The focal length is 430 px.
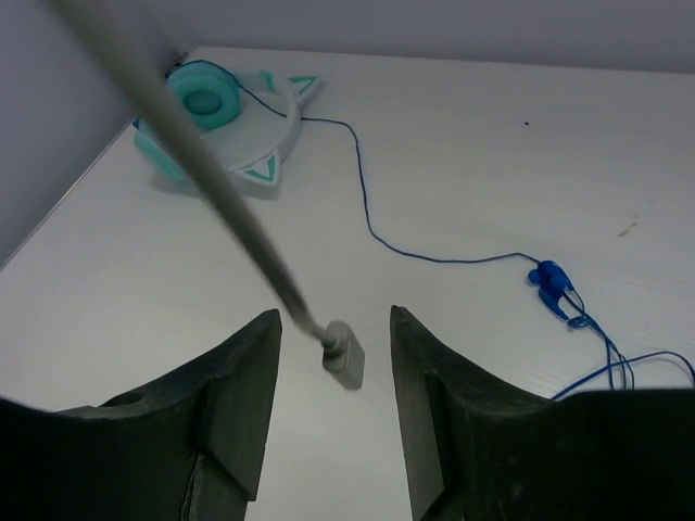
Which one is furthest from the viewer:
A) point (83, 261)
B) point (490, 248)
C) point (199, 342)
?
point (83, 261)

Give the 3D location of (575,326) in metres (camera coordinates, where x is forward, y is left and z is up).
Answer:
(0.307, -0.162, -0.045)

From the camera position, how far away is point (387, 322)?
353mm

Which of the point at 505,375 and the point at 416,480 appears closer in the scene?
the point at 416,480

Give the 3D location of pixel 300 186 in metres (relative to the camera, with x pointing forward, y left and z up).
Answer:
(0.462, 0.053, 0.083)

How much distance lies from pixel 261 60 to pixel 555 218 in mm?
472

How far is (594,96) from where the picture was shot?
16.17 inches

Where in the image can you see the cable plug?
(343, 355)

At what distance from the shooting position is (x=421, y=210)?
0.400 meters

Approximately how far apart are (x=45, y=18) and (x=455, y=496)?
0.753 m

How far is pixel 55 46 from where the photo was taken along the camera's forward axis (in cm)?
58.7

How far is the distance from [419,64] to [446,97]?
0.073 meters

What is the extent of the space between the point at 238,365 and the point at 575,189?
358 millimetres

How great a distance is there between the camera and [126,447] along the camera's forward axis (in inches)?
1.94

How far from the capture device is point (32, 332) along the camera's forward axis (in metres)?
0.464

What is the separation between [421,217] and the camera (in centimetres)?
39.6

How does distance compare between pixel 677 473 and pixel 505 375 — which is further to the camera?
pixel 505 375

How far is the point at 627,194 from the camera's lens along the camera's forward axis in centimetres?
35.0
